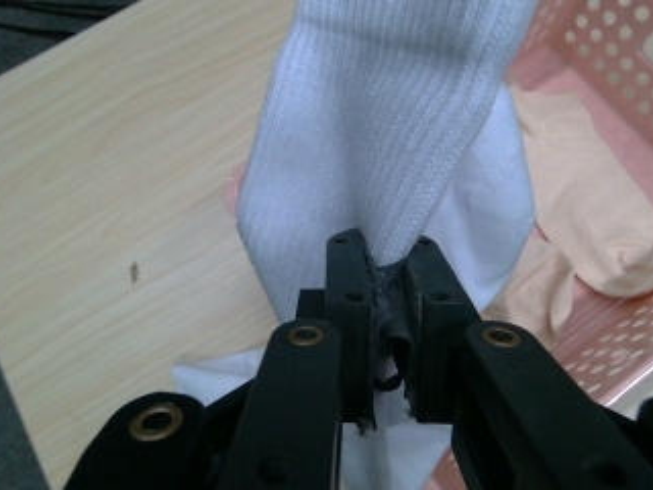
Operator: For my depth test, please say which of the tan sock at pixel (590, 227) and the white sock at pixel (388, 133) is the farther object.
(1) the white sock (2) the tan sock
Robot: (2)
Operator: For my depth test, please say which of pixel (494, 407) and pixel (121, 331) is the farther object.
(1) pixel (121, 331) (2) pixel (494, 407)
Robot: (1)
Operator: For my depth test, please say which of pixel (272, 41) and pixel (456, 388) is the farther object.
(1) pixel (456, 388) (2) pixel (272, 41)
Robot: (2)
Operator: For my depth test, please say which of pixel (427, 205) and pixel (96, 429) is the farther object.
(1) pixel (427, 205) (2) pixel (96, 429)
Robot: (2)
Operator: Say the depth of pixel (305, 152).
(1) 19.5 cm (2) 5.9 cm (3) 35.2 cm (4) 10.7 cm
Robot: (4)
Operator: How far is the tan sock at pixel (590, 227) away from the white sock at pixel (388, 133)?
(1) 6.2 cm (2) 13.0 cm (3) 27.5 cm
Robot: (3)
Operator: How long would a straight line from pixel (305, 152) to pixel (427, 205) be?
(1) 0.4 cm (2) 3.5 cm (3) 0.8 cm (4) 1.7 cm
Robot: (2)
